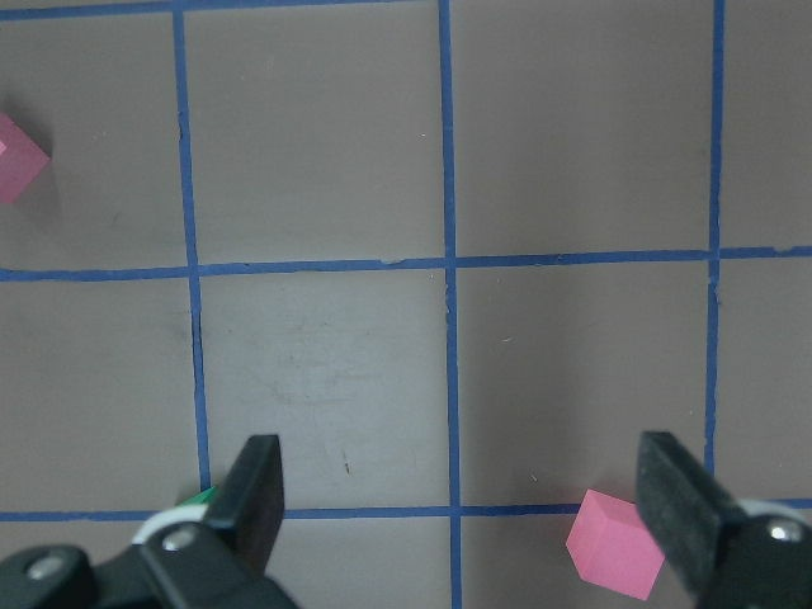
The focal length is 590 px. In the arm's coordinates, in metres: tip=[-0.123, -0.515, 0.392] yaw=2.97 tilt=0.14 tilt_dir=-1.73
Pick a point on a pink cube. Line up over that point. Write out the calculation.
Pink cube: pixel (615, 555)
Where the gripper would land: (439, 315)
Gap right in the picture: about 0.146 m
Gap up in the picture: about -0.200 m
Picture right, in the arm's axes = (cos(yaw), sin(yaw)) = (cos(2.97), sin(2.97)) = (-0.985, 0.171)
Picture up, in the arm's axes = (-sin(yaw), cos(yaw)) = (-0.171, -0.985)
Move = gap right * picture right + gap up * picture up = 0.146 * (-0.985, 0.171) + (-0.200) * (-0.171, -0.985) = (-0.110, 0.222) m
Target = tip + move = (-0.123, -0.515) + (-0.110, 0.222) = (-0.233, -0.293) m
Distance to move = sqrt((-0.110)^2 + 0.222^2) = 0.248 m
Lined up before moving (within 0.02 m)? 0.248 >= 0.02, so no
